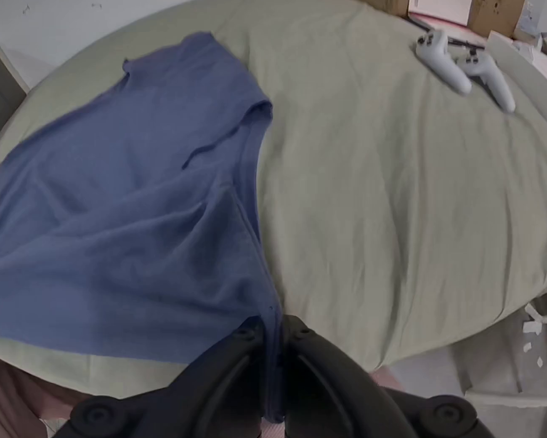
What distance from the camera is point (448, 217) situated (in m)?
0.15

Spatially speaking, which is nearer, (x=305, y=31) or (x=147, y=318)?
(x=147, y=318)

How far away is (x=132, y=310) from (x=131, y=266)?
3.3 centimetres

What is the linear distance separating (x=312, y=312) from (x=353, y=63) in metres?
0.29

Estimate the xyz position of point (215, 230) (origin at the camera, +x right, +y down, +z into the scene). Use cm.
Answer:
(-3.9, 0.8, 15.9)

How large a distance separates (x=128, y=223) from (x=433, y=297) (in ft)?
0.75

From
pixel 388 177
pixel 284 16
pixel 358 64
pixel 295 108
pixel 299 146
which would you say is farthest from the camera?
pixel 284 16

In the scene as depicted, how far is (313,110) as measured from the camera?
212 mm

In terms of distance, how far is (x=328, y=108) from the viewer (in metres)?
0.21

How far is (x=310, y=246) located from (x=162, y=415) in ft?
0.41

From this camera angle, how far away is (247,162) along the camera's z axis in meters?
0.19

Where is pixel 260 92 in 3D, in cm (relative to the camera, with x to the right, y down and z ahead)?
(-1.3, -13.0, 22.4)

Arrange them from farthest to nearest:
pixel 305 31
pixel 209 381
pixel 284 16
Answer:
pixel 284 16, pixel 305 31, pixel 209 381

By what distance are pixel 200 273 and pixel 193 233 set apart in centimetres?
2.8

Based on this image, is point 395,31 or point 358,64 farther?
point 395,31

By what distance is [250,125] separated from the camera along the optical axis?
0.694 ft

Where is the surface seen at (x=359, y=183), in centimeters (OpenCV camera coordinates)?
(6.4, -2.6, 16.8)

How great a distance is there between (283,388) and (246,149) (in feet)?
0.57

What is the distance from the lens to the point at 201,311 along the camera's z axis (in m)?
0.14

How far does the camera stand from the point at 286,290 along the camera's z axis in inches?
5.44

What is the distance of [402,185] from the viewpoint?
0.16 metres

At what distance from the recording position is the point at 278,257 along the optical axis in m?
0.15

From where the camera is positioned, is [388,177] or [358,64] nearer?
[388,177]
